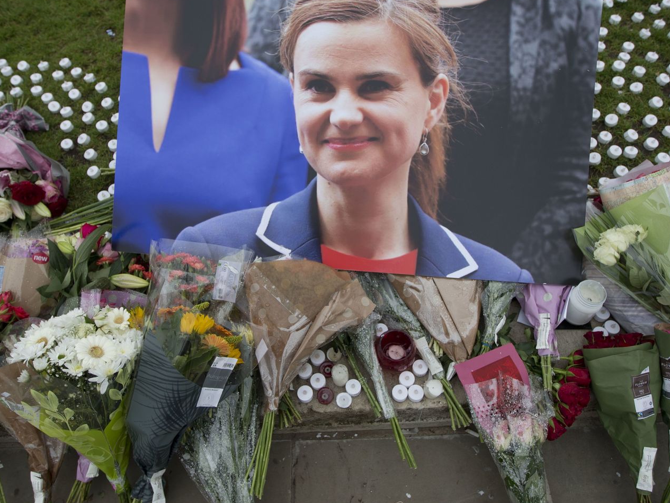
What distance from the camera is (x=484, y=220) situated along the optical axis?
2.47 meters

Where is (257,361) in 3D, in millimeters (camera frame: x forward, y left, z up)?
(2171, 314, -446)

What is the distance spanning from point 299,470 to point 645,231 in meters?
1.85

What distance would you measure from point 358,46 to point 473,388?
5.19ft

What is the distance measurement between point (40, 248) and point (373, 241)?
1503 mm

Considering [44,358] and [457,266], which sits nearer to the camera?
[44,358]

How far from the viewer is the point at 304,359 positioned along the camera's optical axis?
2.19 m

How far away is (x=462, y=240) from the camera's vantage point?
246 cm

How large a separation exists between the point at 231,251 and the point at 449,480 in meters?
1.41

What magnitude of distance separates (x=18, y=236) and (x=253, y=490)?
67.1 inches

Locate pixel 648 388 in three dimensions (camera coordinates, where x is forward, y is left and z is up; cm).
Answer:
(217, -126, -55)

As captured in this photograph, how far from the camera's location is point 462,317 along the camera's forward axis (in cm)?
237

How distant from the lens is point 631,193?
96.0 inches

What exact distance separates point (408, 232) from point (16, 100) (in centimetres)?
279

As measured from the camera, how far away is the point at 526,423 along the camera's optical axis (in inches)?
84.9

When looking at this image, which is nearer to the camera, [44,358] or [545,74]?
[44,358]

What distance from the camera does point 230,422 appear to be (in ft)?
6.95

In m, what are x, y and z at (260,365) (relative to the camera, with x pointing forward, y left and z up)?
(2.19, 0.31, -0.47)

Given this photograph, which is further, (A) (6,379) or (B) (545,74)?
(B) (545,74)

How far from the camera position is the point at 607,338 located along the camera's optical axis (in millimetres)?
2328

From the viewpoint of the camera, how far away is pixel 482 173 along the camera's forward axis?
97.6 inches
